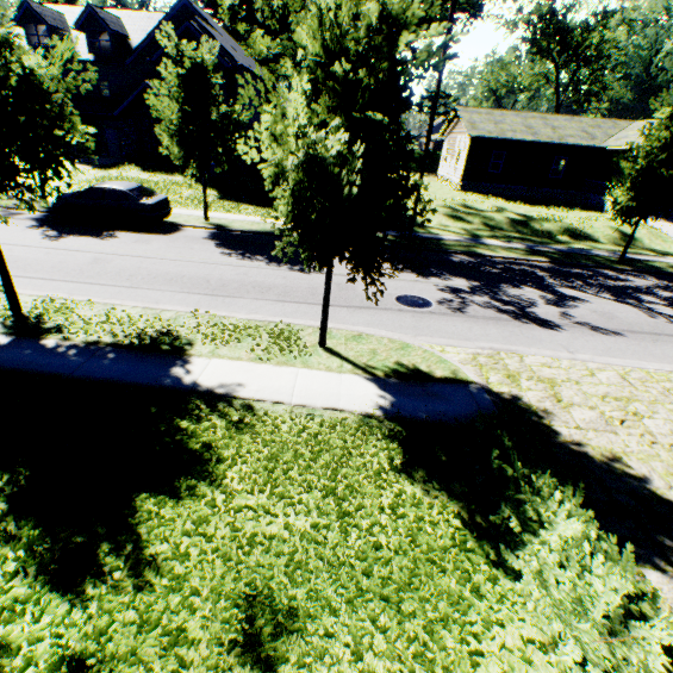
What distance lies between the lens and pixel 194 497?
14.6ft

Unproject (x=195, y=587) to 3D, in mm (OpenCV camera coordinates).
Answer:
(-1313, 2330, 3455)

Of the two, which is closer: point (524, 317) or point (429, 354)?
point (429, 354)

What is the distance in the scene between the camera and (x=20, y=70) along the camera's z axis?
7.51m

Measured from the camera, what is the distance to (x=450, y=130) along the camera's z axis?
38538mm

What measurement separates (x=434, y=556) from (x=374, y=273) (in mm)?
5009

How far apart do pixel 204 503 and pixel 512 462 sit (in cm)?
395

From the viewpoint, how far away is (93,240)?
1412cm

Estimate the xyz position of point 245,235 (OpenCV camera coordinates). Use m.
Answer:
(-4.11, -4.53, 16.92)

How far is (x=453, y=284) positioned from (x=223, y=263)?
8002 millimetres

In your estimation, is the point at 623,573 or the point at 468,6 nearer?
the point at 623,573

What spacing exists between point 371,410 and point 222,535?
3.26 m

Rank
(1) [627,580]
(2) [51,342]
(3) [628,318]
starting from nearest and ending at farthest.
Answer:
(1) [627,580]
(2) [51,342]
(3) [628,318]

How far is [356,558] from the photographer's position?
402 centimetres

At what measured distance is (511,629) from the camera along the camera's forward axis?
11.8 ft

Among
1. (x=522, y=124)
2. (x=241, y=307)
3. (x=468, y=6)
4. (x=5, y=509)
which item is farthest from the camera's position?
(x=522, y=124)

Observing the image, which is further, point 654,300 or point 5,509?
point 654,300

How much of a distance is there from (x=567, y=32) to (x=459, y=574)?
63.7 metres

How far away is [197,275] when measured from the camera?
1181 centimetres

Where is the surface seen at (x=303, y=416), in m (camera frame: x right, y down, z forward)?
(-0.58, 1.33, 6.32)

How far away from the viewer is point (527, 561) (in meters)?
4.17

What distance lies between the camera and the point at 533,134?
103ft

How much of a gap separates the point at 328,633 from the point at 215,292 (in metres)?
9.15
